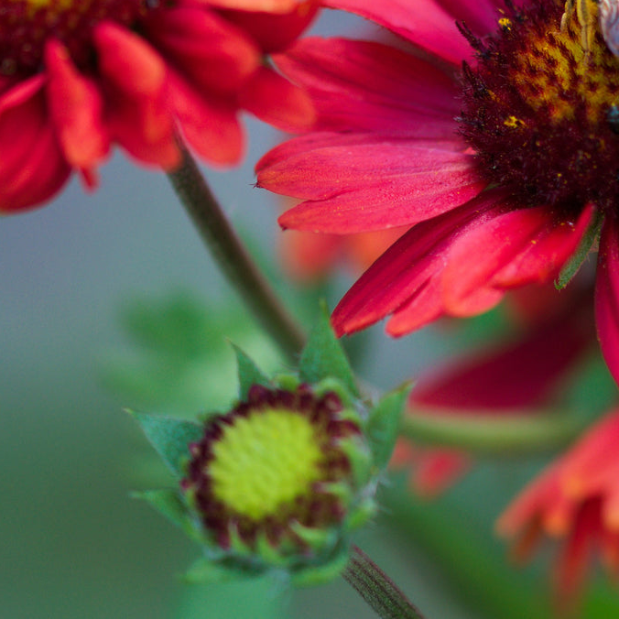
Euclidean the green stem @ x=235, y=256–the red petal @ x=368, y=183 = 1.4cm
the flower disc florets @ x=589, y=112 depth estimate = 17.9cm
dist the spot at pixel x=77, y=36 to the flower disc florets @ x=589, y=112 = 4.8cm
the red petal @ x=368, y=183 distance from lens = 17.3cm
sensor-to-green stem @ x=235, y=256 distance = 17.4cm
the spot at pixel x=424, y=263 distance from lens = 16.9cm
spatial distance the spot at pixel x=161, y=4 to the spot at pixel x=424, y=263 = 3.2cm
